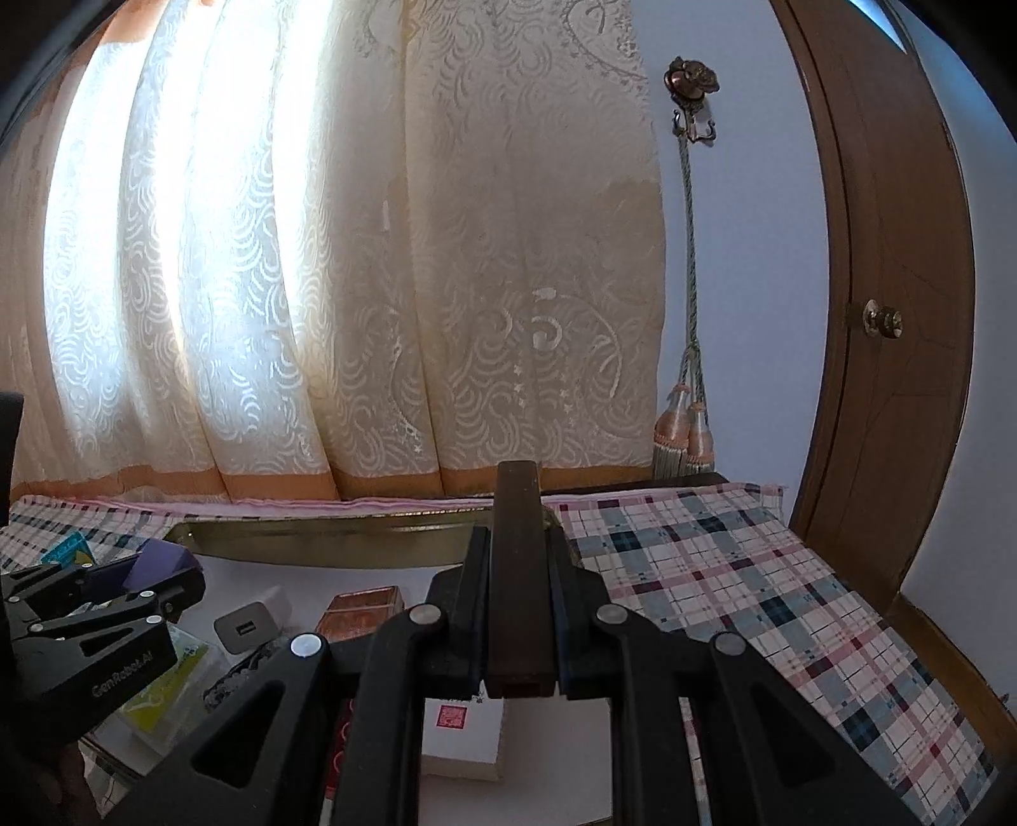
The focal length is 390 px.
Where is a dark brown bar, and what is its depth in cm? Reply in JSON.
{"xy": [520, 632], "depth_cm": 7.8}
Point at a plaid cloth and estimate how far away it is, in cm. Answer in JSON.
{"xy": [704, 560], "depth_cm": 26.0}
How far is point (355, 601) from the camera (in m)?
0.200
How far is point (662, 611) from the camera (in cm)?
21.8
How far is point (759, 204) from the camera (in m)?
0.342
